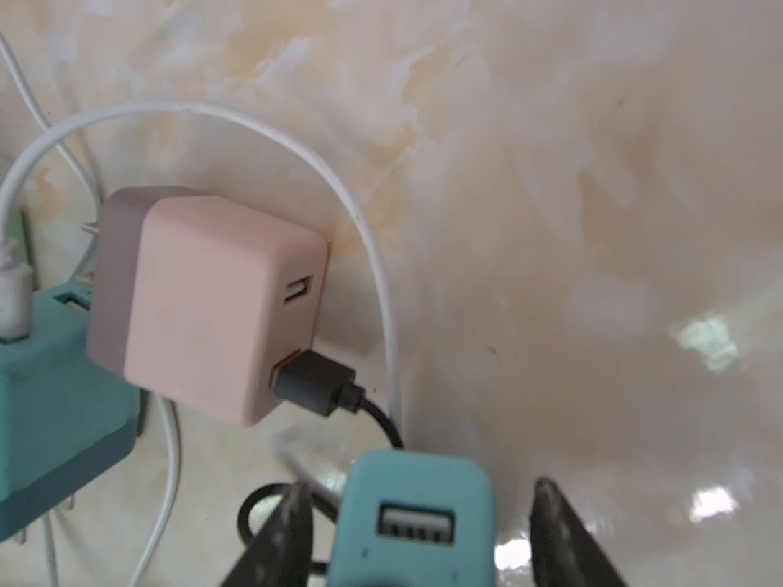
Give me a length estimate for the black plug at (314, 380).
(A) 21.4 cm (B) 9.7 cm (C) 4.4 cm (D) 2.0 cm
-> D
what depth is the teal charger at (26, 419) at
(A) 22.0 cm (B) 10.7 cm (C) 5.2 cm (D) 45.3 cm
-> B
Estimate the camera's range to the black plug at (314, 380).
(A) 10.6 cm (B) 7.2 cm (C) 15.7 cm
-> A
